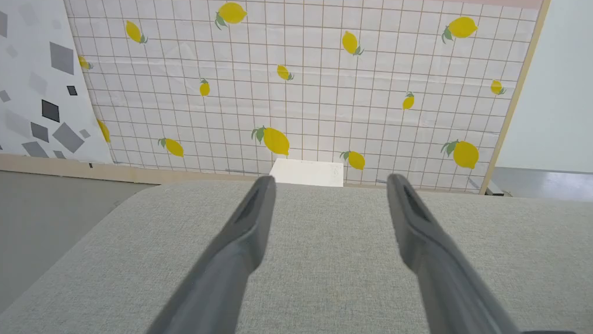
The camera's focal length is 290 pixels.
(1) Point to the lemon-print wall, then give the depth in centimeters.
Solution: x=298, y=81, 81.8 centimetres
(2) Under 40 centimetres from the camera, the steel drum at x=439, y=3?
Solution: I'd need a view that shows the steel drum, and this one doesn't.
(3) How far away does the spot at pixel x=137, y=296 sit from the point where this was shot (centimeters)?
Solution: Approx. 25.5 centimetres
